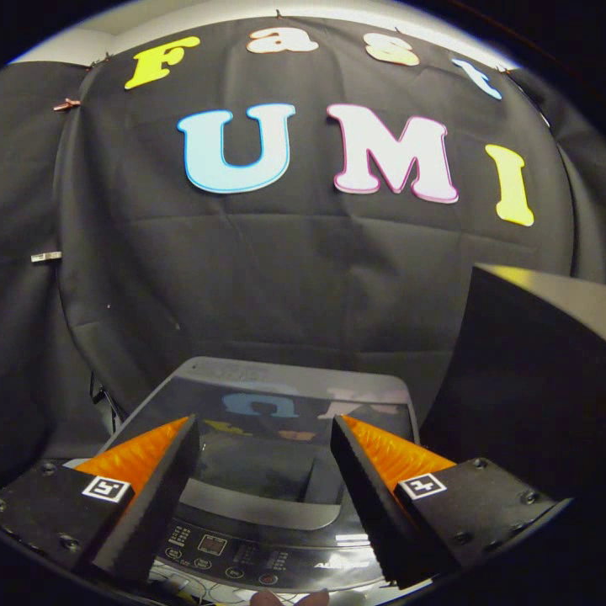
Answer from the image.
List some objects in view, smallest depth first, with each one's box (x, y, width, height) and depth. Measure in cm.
colorful cutout letter: [327, 104, 132, 100], 50.9 cm
colorful cutout letter: [178, 104, 117, 90], 62.6 cm
black panel: [55, 18, 518, 392], 73.7 cm

